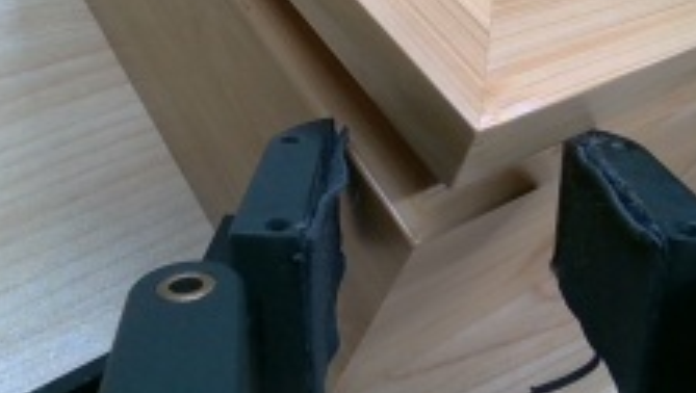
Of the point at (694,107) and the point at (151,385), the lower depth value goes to the point at (151,385).
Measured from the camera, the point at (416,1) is 0.09 metres away.
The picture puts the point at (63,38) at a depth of 0.20 metres.
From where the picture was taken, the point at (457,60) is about 0.09 metres away.
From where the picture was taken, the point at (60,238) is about 0.16 metres away.
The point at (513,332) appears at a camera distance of 0.18 metres.
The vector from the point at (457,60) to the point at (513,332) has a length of 0.11 metres.
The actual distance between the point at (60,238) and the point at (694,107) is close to 0.14 metres.
